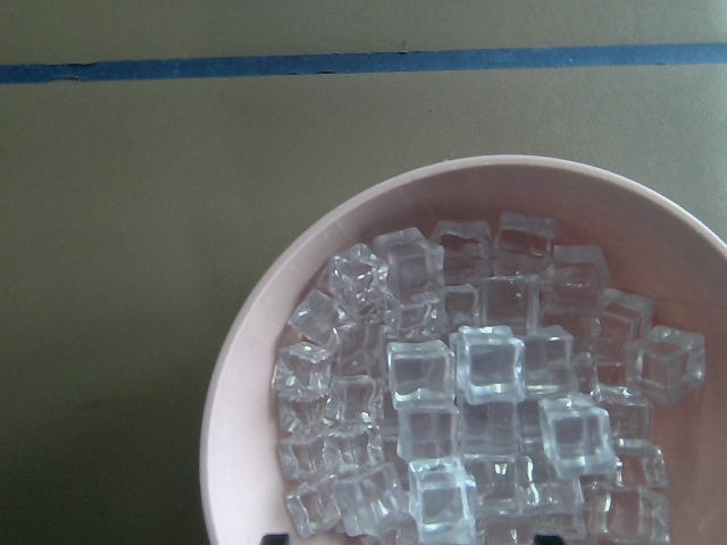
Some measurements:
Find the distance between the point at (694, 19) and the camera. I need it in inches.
about 11 inches
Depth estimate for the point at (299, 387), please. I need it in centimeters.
about 22 centimeters
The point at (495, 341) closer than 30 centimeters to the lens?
yes
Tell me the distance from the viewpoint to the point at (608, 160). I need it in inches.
about 11 inches
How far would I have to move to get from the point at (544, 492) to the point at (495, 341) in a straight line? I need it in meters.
about 0.07 meters
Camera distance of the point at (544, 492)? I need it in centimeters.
about 22 centimeters
